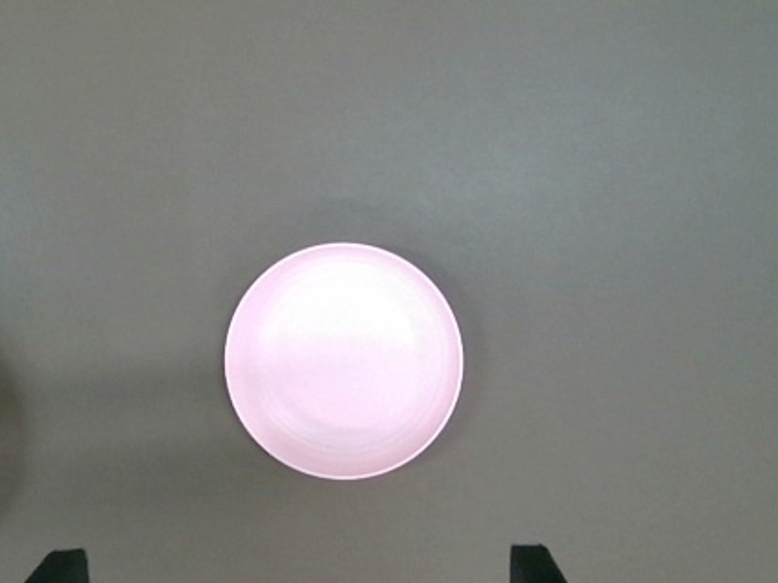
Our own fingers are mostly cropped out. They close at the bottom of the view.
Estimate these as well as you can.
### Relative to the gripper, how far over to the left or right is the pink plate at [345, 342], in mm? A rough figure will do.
Right by 13 millimeters

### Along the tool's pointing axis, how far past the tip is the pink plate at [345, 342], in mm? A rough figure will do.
443 millimeters

